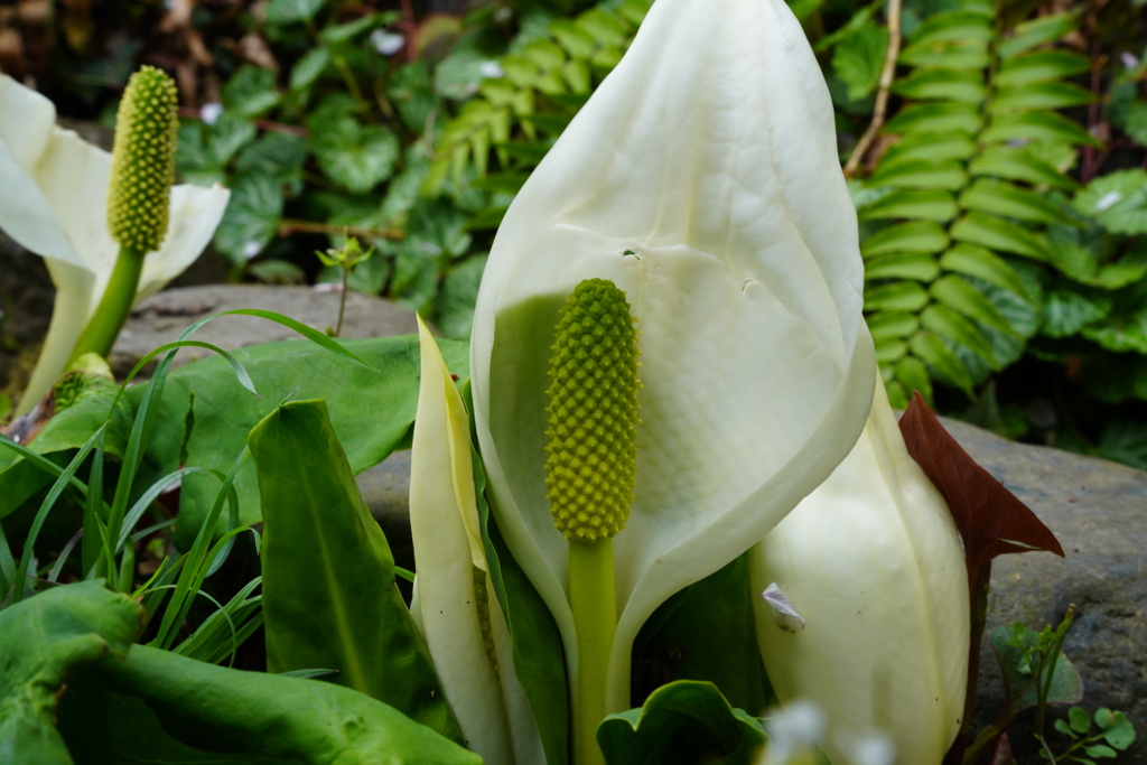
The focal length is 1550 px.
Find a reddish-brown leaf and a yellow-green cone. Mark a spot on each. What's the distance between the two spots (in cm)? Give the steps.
Reddish-brown leaf: at (971, 492), depth ≈ 32.6 cm
Yellow-green cone: at (591, 414), depth ≈ 29.7 cm
Gap in the image plane ≈ 8.2 cm
Depth gap = 32.6 − 29.7 = 2.9 cm
Straight-line distance = √(gap in the image plane² + depth gap²) = √(8.2² + 2.9²) = 8.7 cm
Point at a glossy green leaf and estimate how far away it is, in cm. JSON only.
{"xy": [334, 572], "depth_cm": 30.5}
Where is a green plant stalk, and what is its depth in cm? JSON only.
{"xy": [111, 306], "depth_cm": 46.9}
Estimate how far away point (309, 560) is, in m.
0.302
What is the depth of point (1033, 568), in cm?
41.5
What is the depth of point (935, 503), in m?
0.329
